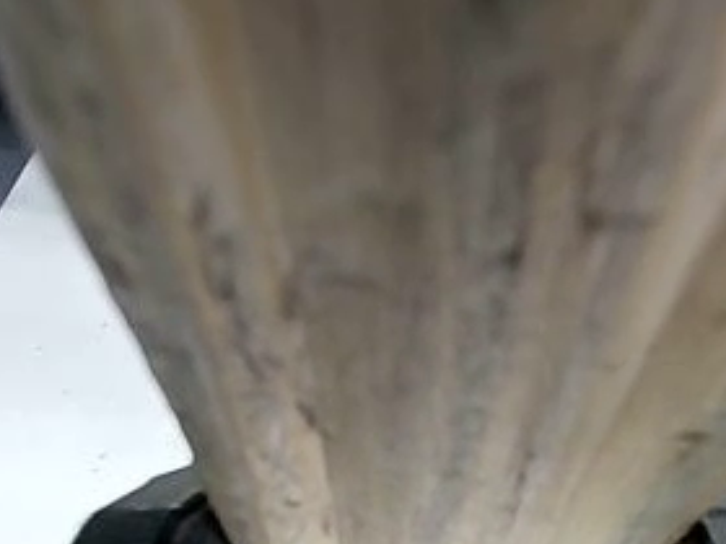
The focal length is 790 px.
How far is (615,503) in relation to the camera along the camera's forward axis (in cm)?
6.0

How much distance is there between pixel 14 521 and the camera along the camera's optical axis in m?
0.25

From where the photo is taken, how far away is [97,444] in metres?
0.28

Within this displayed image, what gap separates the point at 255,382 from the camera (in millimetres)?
54

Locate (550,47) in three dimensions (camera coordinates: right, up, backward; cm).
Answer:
(0.8, 1.0, -3.6)

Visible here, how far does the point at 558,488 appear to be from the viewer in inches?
2.28

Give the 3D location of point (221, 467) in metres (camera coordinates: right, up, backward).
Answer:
(-0.011, -0.015, -0.061)

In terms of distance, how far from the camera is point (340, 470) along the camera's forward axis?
5.9cm

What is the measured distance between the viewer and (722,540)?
66mm

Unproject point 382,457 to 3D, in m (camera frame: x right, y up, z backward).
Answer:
(0.001, -0.014, -0.057)

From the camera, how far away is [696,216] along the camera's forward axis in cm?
4.2

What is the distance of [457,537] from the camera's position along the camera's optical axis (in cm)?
6.3
